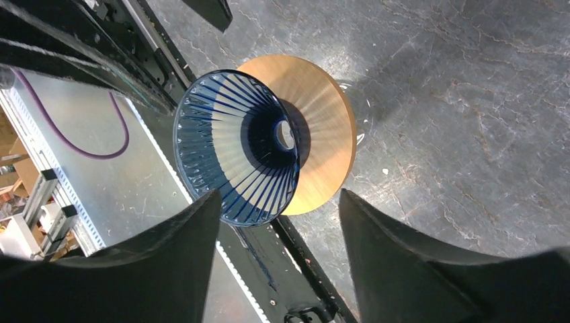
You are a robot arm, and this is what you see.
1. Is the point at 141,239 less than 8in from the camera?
yes
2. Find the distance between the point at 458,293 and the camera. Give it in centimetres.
approximately 5.2cm
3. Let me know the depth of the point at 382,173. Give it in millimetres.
approximately 328mm
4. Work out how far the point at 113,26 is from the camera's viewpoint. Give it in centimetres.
approximately 45.1cm
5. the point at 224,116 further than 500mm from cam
no
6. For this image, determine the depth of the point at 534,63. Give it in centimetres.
approximately 24.4cm
